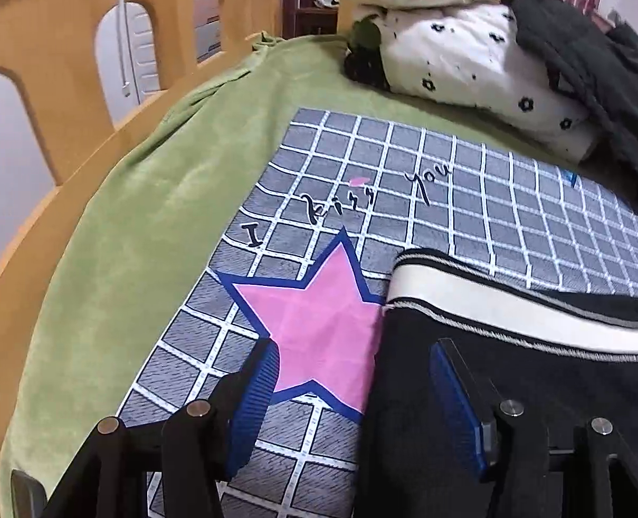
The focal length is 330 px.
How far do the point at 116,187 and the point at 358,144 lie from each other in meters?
0.299

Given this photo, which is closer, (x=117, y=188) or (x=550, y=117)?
(x=117, y=188)

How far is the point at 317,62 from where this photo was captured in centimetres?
64.8

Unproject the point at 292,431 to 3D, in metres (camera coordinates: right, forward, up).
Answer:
(-0.019, 0.188, -0.110)

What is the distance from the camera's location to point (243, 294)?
0.853ft

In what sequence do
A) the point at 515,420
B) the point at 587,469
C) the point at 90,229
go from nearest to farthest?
the point at 587,469 < the point at 515,420 < the point at 90,229

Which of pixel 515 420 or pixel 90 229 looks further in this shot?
pixel 90 229

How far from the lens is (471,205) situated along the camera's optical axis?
13.16 inches

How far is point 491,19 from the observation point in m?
0.386

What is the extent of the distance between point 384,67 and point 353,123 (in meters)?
0.210

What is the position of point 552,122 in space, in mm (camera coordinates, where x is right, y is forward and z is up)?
(381, 403, 232)

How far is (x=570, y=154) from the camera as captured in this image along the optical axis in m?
0.424

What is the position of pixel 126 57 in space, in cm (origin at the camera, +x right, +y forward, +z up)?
(-79.4, 94.4, 79.4)

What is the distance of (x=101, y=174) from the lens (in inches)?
12.86

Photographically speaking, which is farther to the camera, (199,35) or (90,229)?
(199,35)

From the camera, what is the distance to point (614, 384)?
6.58 inches

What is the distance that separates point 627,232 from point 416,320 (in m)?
0.409

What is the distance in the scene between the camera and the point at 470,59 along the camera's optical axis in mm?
394

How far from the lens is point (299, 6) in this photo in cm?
137.6

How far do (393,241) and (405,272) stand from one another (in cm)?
6.6

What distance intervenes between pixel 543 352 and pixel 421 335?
0.104m

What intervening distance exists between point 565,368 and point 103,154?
0.526 metres

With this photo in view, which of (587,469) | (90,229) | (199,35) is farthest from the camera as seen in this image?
(199,35)
